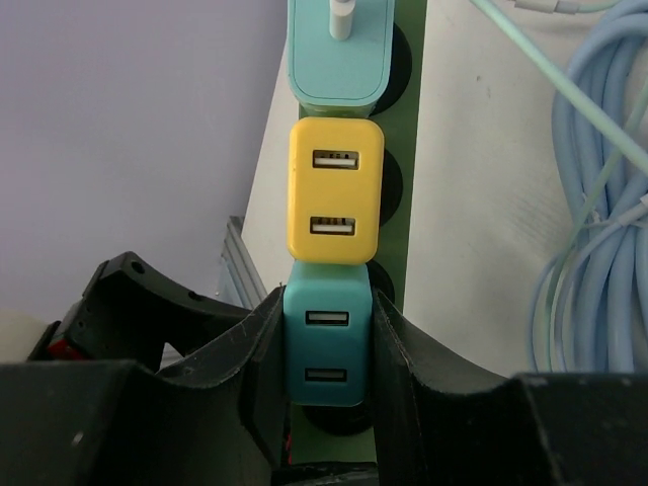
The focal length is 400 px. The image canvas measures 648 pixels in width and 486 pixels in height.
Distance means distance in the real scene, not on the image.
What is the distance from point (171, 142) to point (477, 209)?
40.7cm

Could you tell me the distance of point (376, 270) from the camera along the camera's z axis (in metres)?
0.16

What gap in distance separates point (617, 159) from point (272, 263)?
38.9 centimetres

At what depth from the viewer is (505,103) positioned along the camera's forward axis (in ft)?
0.70

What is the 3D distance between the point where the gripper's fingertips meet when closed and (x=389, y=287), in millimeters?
26

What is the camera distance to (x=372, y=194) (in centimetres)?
10.6

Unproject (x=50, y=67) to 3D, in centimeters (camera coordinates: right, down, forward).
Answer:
(-28.8, -18.6, 40.1)

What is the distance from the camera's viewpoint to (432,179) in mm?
262

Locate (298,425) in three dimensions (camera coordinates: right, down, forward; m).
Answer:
(-0.014, 0.075, 0.169)

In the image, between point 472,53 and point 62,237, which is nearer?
point 472,53

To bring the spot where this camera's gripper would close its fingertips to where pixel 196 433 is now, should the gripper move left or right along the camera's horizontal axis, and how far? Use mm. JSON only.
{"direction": "left", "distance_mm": 17}

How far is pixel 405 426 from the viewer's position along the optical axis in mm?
76

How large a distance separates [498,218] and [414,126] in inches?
3.88

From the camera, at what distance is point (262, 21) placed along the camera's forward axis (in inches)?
17.86

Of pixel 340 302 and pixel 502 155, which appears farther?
pixel 502 155

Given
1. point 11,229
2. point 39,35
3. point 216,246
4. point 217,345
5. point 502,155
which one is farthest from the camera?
point 216,246

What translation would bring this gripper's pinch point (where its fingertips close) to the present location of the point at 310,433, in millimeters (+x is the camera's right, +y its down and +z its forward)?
(-8, 61, 19)

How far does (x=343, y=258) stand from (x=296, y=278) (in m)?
0.02

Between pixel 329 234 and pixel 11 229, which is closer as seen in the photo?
pixel 329 234

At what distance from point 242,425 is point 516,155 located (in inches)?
7.73

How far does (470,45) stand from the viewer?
0.23 meters

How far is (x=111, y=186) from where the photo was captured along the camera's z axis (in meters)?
0.50

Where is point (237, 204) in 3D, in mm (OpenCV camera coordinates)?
(-141, -68, 595)

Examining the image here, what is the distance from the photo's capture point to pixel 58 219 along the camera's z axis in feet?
1.64

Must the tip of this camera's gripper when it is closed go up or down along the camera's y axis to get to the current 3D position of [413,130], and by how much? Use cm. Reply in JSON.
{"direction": "up", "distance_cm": 6.3}

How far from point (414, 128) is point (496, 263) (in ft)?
0.36

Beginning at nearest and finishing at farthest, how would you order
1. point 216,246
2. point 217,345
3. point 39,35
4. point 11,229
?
1. point 217,345
2. point 39,35
3. point 11,229
4. point 216,246
